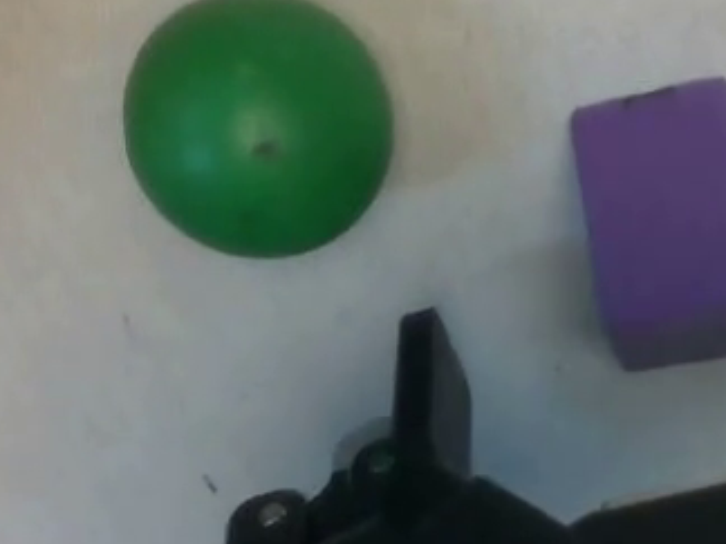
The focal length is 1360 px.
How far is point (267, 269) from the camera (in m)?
0.270
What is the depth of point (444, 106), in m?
0.247
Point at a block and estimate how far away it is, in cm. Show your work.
Location: (666, 220)
Opposite edges: (647, 93), (692, 362)
Size in pixels = √((692 - 647)² + (362 - 93)²) = 273 px
Actual size ≈ 5.1 cm
Depth = focal length × actual size / size in pixels = 1360 × 5.1 / 273 = 25.4 cm
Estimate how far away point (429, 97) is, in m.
0.246
